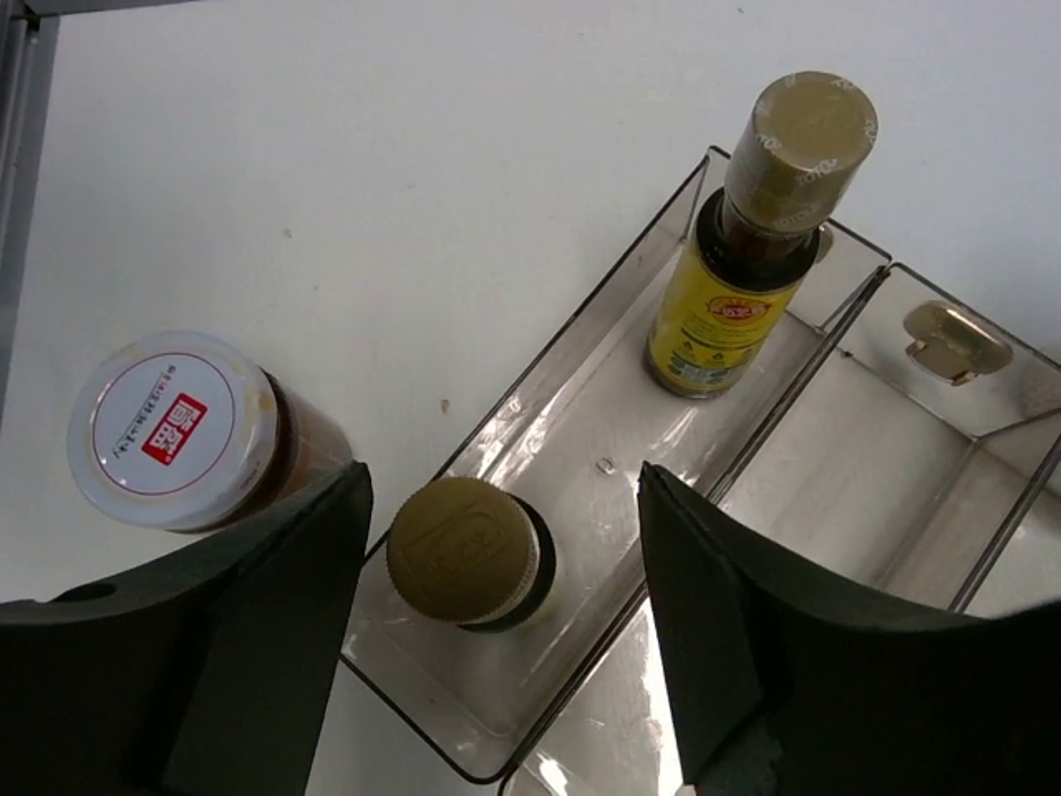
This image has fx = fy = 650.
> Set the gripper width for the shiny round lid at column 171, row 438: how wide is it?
approximately 6 cm
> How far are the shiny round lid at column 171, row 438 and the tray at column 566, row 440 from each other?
approximately 15 cm
